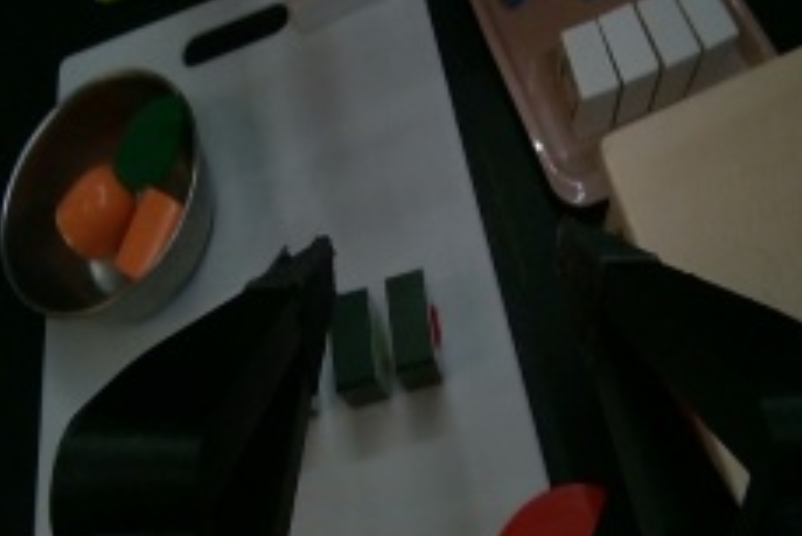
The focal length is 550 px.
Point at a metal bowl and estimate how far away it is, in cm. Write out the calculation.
Pixel: (89, 124)
Edge pixels: (8, 194), (211, 194)
Apparent size = 211 − 8 = 203 px
Actual size ≈ 11.8 cm
Depth = focal length × actual size / apparent size = 550 × 11.8 / 203 = 32.0 cm
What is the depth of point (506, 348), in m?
0.301
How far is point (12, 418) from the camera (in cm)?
33.5
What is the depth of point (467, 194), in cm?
34.1
